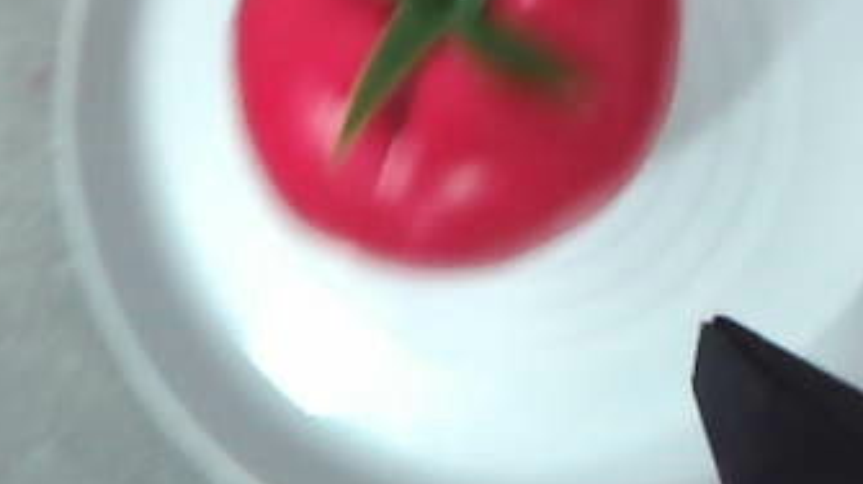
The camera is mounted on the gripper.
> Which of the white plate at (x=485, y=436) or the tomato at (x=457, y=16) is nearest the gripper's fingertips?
tomato
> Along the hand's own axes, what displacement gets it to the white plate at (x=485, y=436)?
4.2 cm to the right, then 7.8 cm down, then 8.6 cm forward
